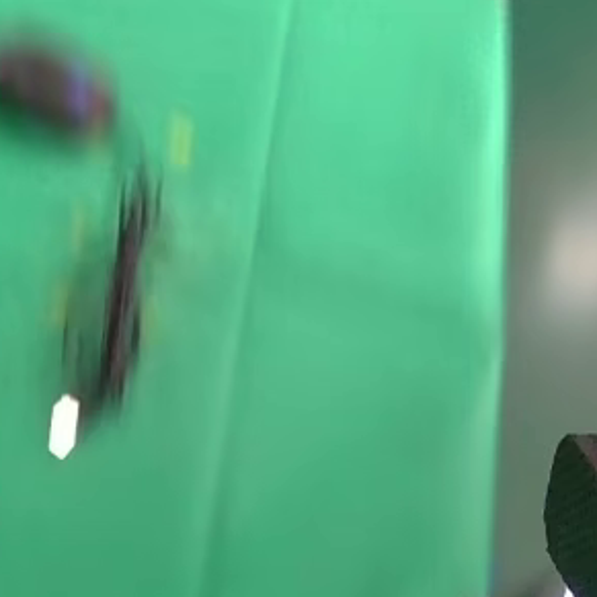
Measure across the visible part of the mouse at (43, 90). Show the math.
True span: about 4.9 cm
Endpoints: (33, 118), (58, 53)
Apparent span = sqrt((58 - 33)^2 + (118 - 53)^2) = 70 px
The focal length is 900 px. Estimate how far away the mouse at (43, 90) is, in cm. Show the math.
Distance from the camera = focal length * true span / apparent span = 900 * 4.9 / 70 = 63.0 cm
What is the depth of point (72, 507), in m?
0.486
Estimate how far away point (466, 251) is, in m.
0.581
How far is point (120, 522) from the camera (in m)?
0.483
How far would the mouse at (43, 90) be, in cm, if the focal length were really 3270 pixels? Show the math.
Distance from the camera = focal length * true span / apparent span = 3270 * 4.9 / 70 = 228.9 cm
